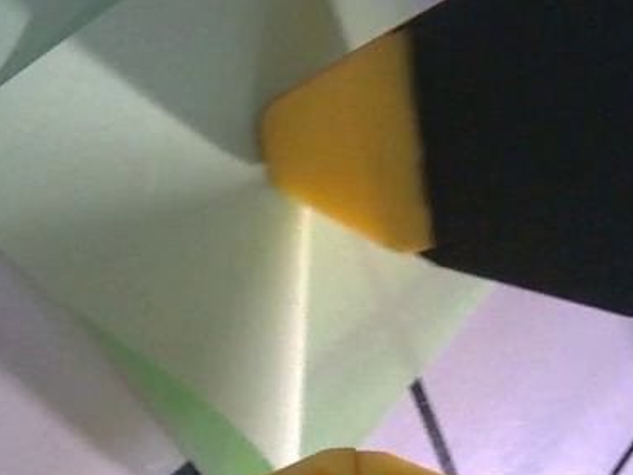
Prompt: In terms of distance to the camera, which is greater: the spot at pixel x=476, y=304 or the spot at pixel x=630, y=255?
Response: spot at pixel x=476, y=304

Prompt: Which is further off, the spot at pixel x=234, y=383 or the spot at pixel x=487, y=380?
Response: spot at pixel x=487, y=380

Prompt: How far does the camera sit from the spot at pixel x=125, y=271? In metres, please. Roughly is fine.
Response: 0.11

